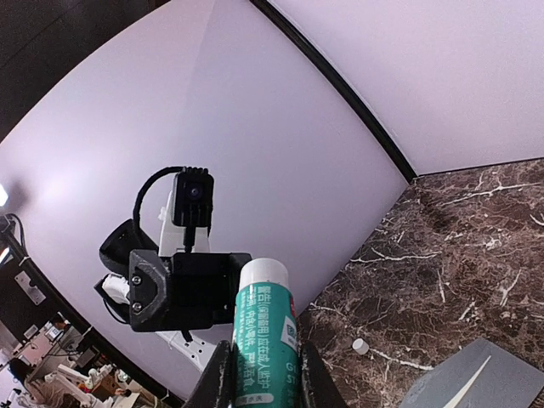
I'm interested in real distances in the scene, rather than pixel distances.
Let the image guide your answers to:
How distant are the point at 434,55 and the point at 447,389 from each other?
2.130 ft

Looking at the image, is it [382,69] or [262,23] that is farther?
[262,23]

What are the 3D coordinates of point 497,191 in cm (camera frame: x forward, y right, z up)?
(48.7, 50.2, 2.8)

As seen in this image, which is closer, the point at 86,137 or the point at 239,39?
the point at 86,137

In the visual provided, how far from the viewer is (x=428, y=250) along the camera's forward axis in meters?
0.549

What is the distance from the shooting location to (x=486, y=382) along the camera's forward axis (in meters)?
0.244

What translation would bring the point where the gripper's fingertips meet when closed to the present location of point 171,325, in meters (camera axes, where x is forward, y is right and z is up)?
(0.126, -0.077, -0.048)

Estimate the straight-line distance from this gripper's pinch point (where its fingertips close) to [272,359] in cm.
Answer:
1.4

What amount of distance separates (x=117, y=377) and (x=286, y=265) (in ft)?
2.909

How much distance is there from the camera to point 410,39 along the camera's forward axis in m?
0.543

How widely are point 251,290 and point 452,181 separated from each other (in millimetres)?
752

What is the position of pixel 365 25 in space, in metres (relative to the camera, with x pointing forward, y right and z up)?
(0.612, 0.256, 0.454)

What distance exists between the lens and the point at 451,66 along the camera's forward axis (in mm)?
507

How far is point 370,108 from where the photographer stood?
840 millimetres

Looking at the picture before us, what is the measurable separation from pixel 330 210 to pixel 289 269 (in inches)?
8.07

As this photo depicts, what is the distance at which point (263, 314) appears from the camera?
9.4 centimetres

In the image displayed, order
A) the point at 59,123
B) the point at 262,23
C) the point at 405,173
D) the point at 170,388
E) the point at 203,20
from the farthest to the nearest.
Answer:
the point at 405,173
the point at 262,23
the point at 203,20
the point at 170,388
the point at 59,123

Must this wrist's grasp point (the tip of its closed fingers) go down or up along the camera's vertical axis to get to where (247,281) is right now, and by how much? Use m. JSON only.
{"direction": "up", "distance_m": 0.022}

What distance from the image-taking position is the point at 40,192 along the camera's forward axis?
0.611 meters

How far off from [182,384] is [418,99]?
1.012m

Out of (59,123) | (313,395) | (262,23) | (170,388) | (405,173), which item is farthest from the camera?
(405,173)

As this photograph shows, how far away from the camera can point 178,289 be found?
0.236 m

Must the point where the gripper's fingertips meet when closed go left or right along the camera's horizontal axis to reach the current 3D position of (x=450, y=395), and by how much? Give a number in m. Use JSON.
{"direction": "right", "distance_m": 0.245}

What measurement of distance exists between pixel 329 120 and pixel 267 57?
26.5 cm

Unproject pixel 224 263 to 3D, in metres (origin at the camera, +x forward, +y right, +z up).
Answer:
(0.254, -0.035, -0.053)

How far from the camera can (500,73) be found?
0.416m

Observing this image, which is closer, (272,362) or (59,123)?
(272,362)
